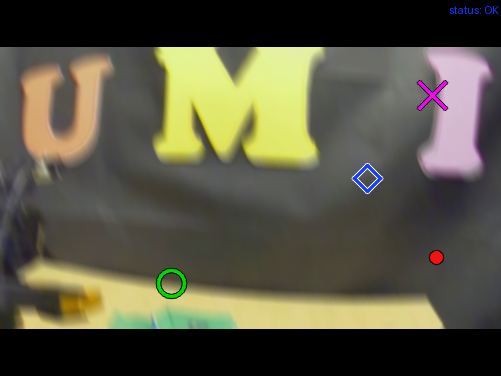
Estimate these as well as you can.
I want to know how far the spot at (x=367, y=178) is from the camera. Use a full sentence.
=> The spot at (x=367, y=178) lies at roughly 59.7 cm from the camera.
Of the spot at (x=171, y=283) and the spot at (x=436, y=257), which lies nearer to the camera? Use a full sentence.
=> Of the two, the spot at (x=171, y=283) and the spot at (x=436, y=257), the one nearest the camera is the spot at (x=436, y=257).
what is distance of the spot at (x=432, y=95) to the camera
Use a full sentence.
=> The camera is separated from the spot at (x=432, y=95) by 54.3 cm.
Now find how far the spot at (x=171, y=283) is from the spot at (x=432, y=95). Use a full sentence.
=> The spot at (x=432, y=95) and the spot at (x=171, y=283) sit about 77.8 cm from each other.
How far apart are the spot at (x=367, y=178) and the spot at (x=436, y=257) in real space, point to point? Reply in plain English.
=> Straight-line distance, the spot at (x=367, y=178) to the spot at (x=436, y=257): 28.4 cm.
